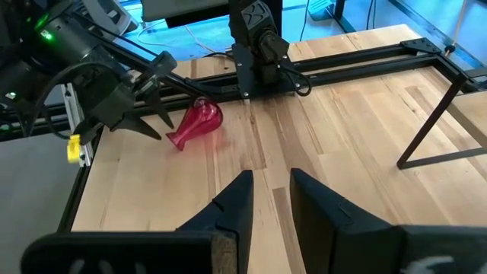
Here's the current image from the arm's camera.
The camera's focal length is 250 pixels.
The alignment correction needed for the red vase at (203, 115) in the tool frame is 3.6 inches left and 2.5 inches down.
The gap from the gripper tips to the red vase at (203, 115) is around 13.9 inches.
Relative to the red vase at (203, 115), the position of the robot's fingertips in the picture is lower.
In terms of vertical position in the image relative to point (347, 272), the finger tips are further up.
